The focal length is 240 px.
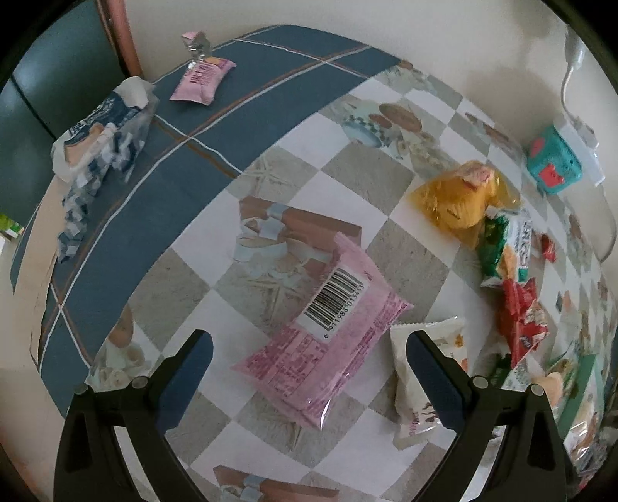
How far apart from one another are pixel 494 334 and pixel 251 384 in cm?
20.0

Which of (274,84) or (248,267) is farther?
(274,84)

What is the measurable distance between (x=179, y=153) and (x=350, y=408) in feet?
0.827

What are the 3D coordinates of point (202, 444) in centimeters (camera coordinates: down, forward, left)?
(12.4, 11.7, 7.3)

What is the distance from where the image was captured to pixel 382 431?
0.130 meters

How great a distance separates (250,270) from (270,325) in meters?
0.039

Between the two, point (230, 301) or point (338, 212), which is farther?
point (338, 212)

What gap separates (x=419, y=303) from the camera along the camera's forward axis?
157 mm

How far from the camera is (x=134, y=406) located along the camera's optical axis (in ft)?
0.163

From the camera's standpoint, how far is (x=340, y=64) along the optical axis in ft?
0.797

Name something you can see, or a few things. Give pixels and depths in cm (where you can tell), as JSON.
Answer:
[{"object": "yellow packet", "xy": [460, 197], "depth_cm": 14.3}, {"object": "pink snack packet", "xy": [328, 340], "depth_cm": 11.4}, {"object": "white wrapped snack", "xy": [417, 386]}, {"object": "red packet", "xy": [522, 313]}, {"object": "checkered desk", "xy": [340, 170], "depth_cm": 18.3}]

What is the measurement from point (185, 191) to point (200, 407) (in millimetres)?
164

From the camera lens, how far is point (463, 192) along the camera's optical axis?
14.1cm

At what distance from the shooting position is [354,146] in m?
0.192

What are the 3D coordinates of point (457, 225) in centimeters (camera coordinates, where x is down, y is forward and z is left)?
(-3.0, 15.0, -11.1)

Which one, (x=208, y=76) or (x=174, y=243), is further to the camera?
(x=208, y=76)

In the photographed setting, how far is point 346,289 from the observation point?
0.121 m

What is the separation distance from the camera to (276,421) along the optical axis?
0.421 feet
